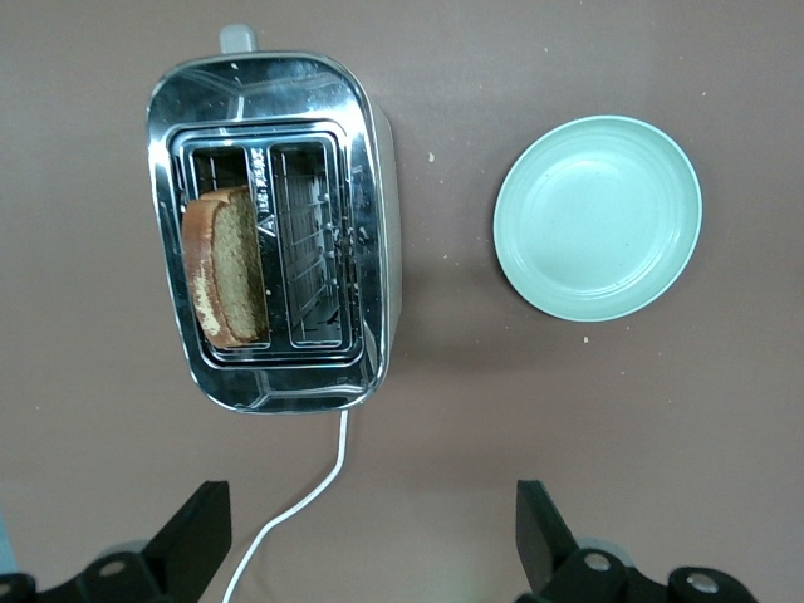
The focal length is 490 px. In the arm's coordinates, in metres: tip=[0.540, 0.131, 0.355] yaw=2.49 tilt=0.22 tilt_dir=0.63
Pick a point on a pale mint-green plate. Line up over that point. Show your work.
Pale mint-green plate: pixel (598, 210)
Spot straight below the gripper: (417, 264)
Gap right in the image ≈ 0.182 m
Gap up in the image ≈ 0.055 m
Image right, in the arm's axes = (cos(yaw), sin(yaw)) = (cos(2.49), sin(2.49)) = (-0.795, 0.606)
Image up, in the arm's axes = (-sin(yaw), cos(yaw)) = (-0.606, -0.795)
Move = gap right * image right + gap up * image up = 0.182 * (-0.795, 0.606) + 0.055 * (-0.606, -0.795) = (-0.178, 0.067) m
Target = tip + move = (0.540, 0.131) + (-0.178, 0.067) = (0.362, 0.198) m
Length of the move = sqrt((-0.178)^2 + 0.067^2) = 0.190 m
Lined up to begin with (within 0.02 m)? 0.190 >= 0.02, so no
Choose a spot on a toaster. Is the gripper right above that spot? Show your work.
Toaster: pixel (280, 124)
Spot straight below the gripper: (417, 264)
Gap right in the image ≈ -0.078 m
Gap up in the image ≈ 0.130 m
Image right, in the arm's axes = (cos(yaw), sin(yaw)) = (cos(2.49), sin(2.49)) = (-0.795, 0.606)
Image up, in the arm's axes = (-sin(yaw), cos(yaw)) = (-0.606, -0.795)
Move = gap right * image right + gap up * image up = -0.078 * (-0.795, 0.606) + 0.130 * (-0.606, -0.795) = (-0.017, -0.151) m
Target = tip + move = (0.540, 0.131) + (-0.017, -0.151) = (0.523, -0.020) m
Length of the move = sqrt((-0.017)^2 + (-0.151)^2) = 0.152 m
Lined up (within 0.02 m)? 0.152 >= 0.02, so no
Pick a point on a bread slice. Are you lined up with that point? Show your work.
Bread slice: pixel (219, 226)
Spot straight below the gripper: (417, 264)
Gap right in the image ≈ -0.116 m
Gap up in the image ≈ 0.070 m
Image right, in the arm's axes = (cos(yaw), sin(yaw)) = (cos(2.49), sin(2.49)) = (-0.795, 0.606)
Image up, in the arm's axes = (-sin(yaw), cos(yaw)) = (-0.606, -0.795)
Move = gap right * image right + gap up * image up = -0.116 * (-0.795, 0.606) + 0.070 * (-0.606, -0.795) = (0.050, -0.126) m
Target = tip + move = (0.540, 0.131) + (0.050, -0.126) = (0.590, 0.005) m
Length of the move = sqrt(0.050^2 + (-0.126)^2) = 0.136 m
Lined up (within 0.02 m)? 0.136 >= 0.02, so no
